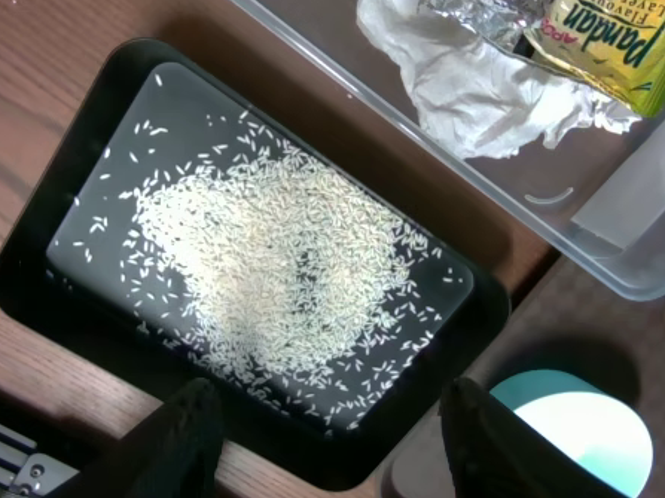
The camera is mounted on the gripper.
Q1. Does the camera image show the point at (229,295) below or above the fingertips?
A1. above

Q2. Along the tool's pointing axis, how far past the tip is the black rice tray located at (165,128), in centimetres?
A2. 21.9 centimetres

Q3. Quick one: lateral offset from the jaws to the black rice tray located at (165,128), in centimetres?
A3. 9.6 centimetres to the left

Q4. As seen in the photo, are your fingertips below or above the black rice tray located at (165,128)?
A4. below

